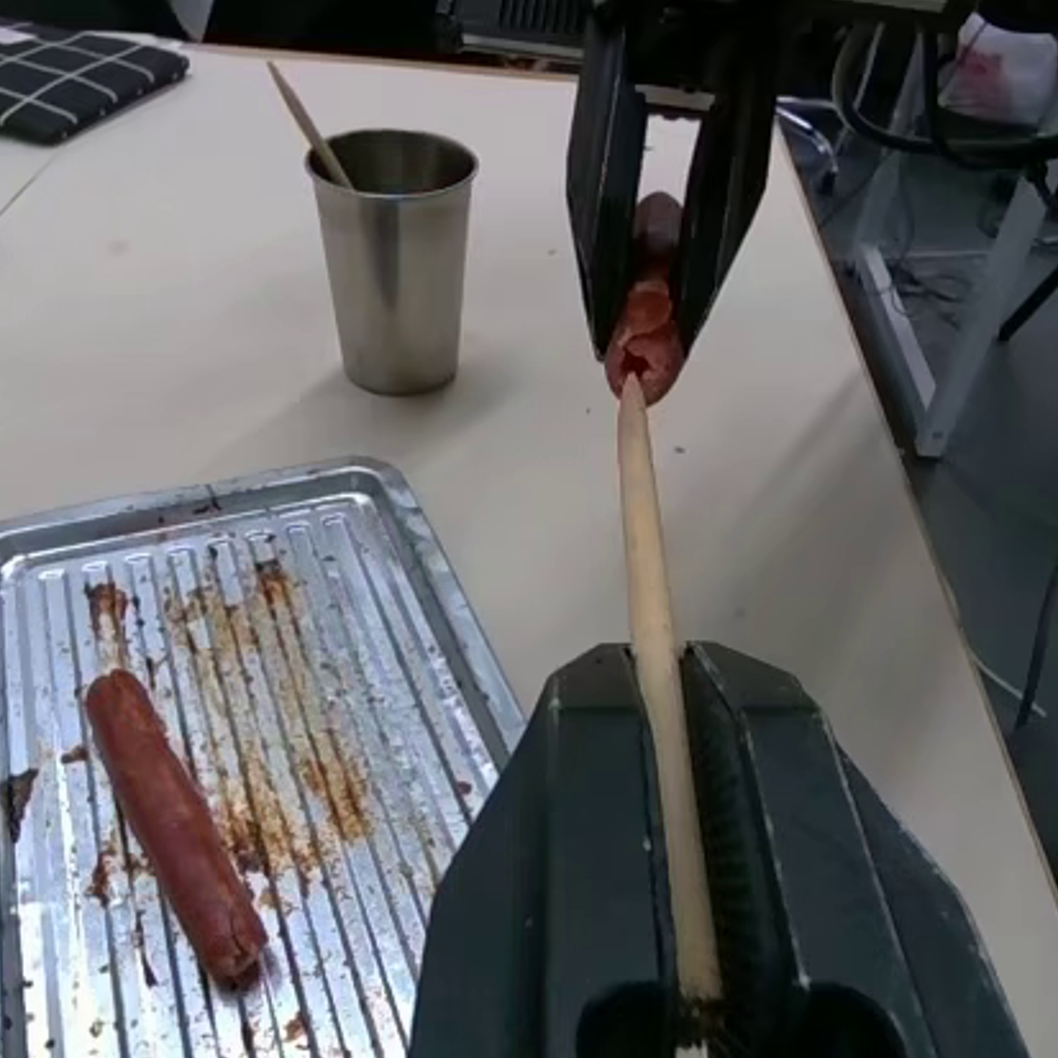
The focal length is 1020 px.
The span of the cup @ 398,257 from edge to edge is 5.2cm.
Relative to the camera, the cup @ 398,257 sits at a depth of 38.4cm.
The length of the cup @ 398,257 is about 10.1cm.
